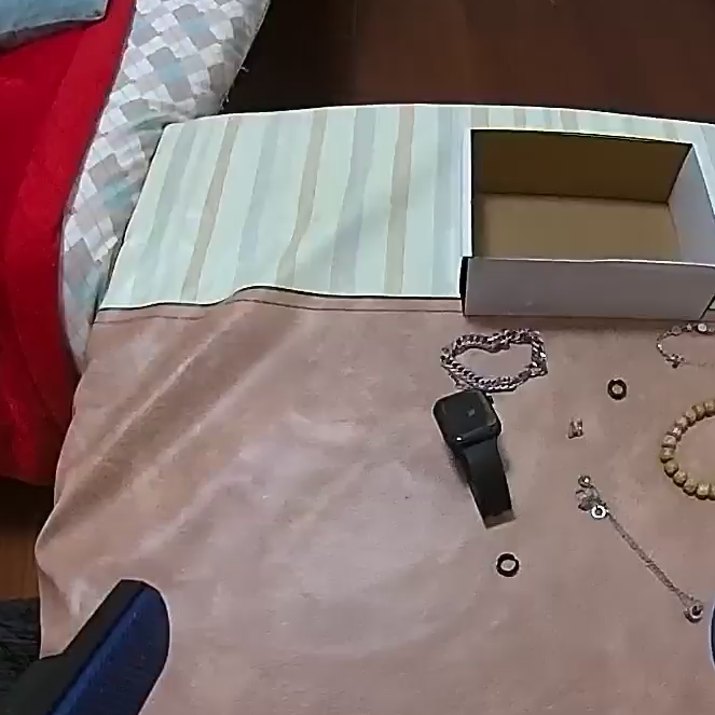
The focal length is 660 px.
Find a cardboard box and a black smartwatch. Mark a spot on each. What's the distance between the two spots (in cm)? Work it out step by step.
Cardboard box: pixel (578, 225), depth: about 49.9 cm
Black smartwatch: pixel (464, 415), depth: about 38.5 cm
Difference across the image: about 17.2 cm
Depth difference = 49.9 - 38.5 = 11.4 cm
Straight-line distance = sqrt(difference across the image^2 + depth difference^2) = sqrt(17.2^2 + 11.4^2) = 20.6 cm
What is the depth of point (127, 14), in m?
0.594
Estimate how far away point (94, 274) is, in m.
0.474
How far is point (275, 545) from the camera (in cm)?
39.5
